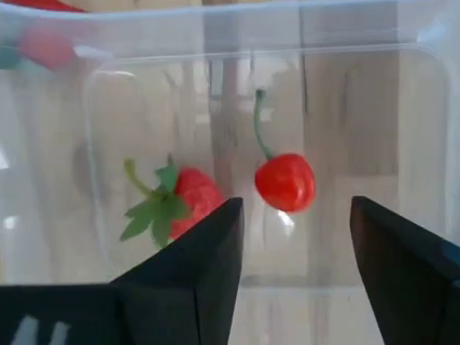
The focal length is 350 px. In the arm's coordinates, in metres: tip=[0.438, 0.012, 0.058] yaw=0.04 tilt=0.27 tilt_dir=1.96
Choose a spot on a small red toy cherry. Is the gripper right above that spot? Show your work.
Small red toy cherry: at (284, 181)
Going straight down, the gripper lands at: (303, 181)
Offset right in the image ≈ -0.008 m
Offset up in the image ≈ 0.000 m
Image right, in the arm's axes = (cos(yaw), sin(yaw)) = (cos(0.04), sin(0.04)) = (0.999, 0.040)
Image up, in the arm's axes = (-sin(yaw), cos(yaw)) = (-0.040, 0.999)
Move = offset right × image right + offset up × image up = -0.008 × (0.999, 0.040) + 0.000 × (-0.040, 0.999) = (-0.008, 0.000) m
Target = tip + move = (0.438, 0.012) + (-0.008, 0.000) = (0.430, 0.012) m
Distance to move = √((-0.008)² + 0.000²) = 0.008 m
Lined up (within 0.02 m)? 0.008 < 0.02, so yes
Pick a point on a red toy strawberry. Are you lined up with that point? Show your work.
Red toy strawberry: at (195, 198)
Going straight down, the gripper lands at: (303, 181)
Offset right in the image ≈ -0.050 m
Offset up in the image ≈ -0.010 m
Image right, in the arm's axes = (cos(yaw), sin(yaw)) = (cos(0.04), sin(0.04)) = (0.999, 0.040)
Image up, in the arm's axes = (-sin(yaw), cos(yaw)) = (-0.040, 0.999)
Move = offset right × image right + offset up × image up = -0.050 × (0.999, 0.040) + (-0.010) × (-0.040, 0.999) = (-0.050, -0.012) m
Target = tip + move = (0.438, 0.012) + (-0.050, -0.012) = (0.388, 0.000) m
Distance to move = √((-0.050)² + (-0.012)²) = 0.051 m
Lined up (within 0.02 m)? 0.051 ≥ 0.02, so no
